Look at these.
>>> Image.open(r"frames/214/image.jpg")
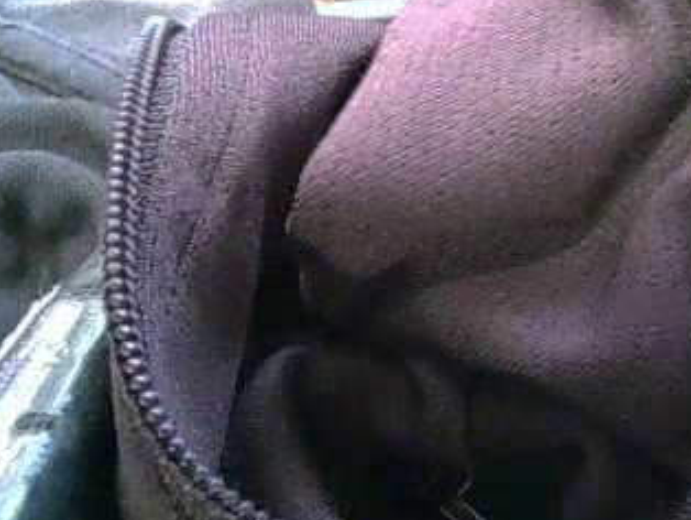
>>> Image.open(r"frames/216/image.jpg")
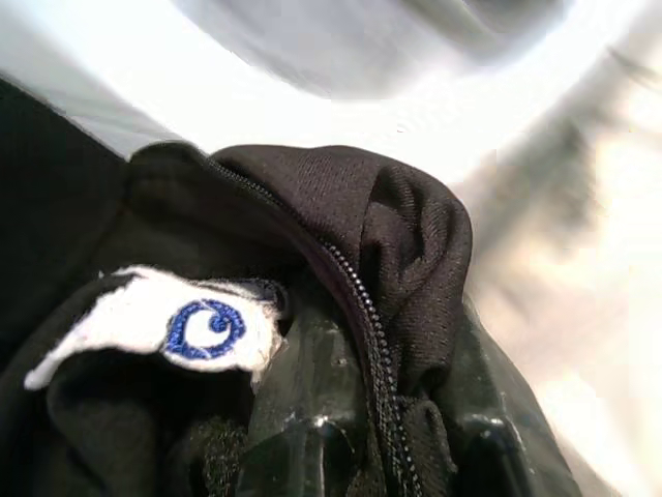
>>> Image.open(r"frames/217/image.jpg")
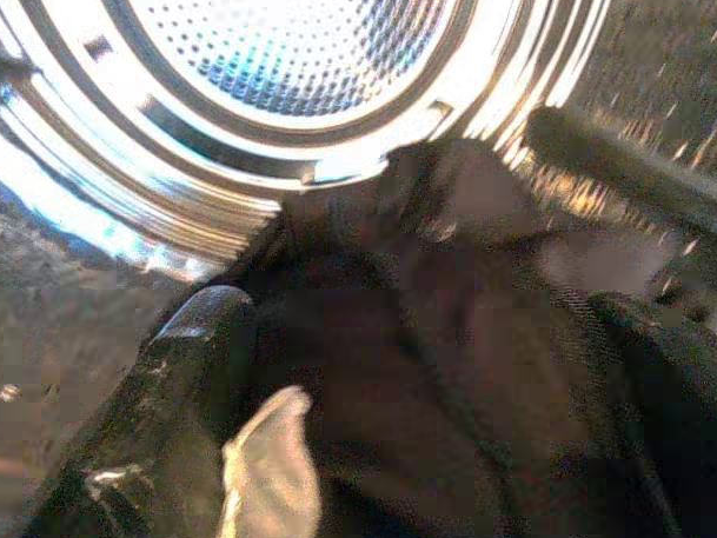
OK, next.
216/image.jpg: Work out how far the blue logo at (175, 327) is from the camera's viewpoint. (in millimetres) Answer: 75
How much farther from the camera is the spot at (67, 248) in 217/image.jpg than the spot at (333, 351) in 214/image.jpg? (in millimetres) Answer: 288
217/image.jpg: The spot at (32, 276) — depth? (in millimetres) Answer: 330
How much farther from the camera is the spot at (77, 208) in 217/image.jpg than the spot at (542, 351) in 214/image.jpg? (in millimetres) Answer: 326
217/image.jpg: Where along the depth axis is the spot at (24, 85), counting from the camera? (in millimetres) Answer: 404
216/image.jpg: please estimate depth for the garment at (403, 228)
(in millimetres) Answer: 78
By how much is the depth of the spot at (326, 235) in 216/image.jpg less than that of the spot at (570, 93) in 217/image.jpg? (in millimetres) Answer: 425
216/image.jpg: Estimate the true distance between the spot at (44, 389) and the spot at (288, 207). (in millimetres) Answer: 55
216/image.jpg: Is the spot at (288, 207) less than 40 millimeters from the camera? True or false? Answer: False.
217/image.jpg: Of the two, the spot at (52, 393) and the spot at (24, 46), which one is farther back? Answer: spot at (24, 46)
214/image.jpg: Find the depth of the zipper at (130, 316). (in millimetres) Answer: 67
